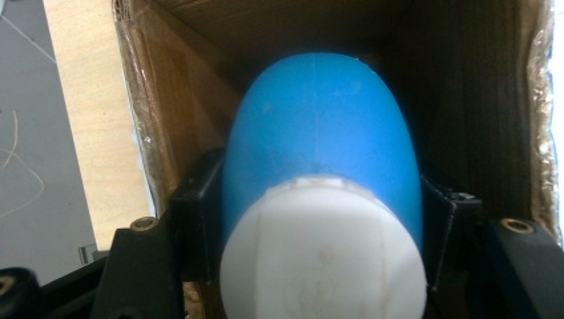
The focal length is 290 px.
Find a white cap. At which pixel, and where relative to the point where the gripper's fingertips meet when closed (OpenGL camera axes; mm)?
(322, 262), offset (-2, -13, 56)

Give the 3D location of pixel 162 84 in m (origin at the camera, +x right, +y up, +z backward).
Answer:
(-0.036, 0.023, -0.086)

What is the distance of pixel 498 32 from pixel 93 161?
1.082 feet

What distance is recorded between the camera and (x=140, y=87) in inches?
3.09

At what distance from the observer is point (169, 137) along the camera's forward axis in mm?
89

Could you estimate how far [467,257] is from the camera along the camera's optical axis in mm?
75

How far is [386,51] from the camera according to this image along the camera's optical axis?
190 mm

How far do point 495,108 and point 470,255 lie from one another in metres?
0.043

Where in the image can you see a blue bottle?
(319,125)

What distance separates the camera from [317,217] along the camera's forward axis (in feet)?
0.198

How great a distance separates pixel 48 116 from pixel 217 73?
1236mm

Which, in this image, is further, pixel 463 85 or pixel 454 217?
pixel 463 85

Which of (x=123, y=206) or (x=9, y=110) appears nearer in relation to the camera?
(x=123, y=206)

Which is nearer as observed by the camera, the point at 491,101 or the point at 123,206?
the point at 491,101

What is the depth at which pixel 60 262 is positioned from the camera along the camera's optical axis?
3.608ft

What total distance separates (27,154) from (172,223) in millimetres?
1359

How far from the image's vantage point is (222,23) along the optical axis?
0.344 ft

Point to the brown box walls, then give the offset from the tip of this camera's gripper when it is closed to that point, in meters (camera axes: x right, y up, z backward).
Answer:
(180, 113), offset (-0.043, 0.023, 0.019)

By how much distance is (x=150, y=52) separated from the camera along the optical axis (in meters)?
0.081

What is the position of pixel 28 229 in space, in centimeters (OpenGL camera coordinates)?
(-97.6, -26.7, -110.2)
